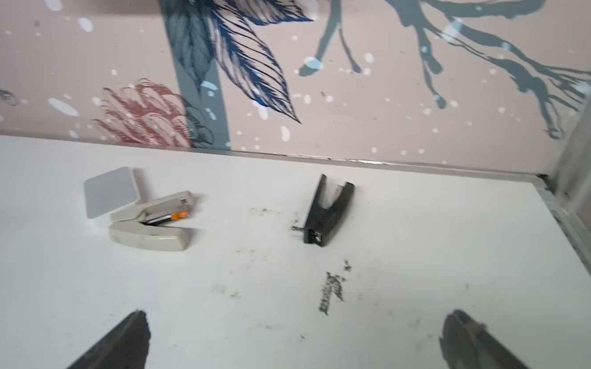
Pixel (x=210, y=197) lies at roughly 460mm from the camera.
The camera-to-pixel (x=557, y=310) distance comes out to 314mm.
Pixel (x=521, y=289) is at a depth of 332mm.
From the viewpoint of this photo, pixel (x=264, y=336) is 312mm away.
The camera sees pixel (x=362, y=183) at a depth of 467mm.
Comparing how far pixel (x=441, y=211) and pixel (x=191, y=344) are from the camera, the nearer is pixel (x=191, y=344).
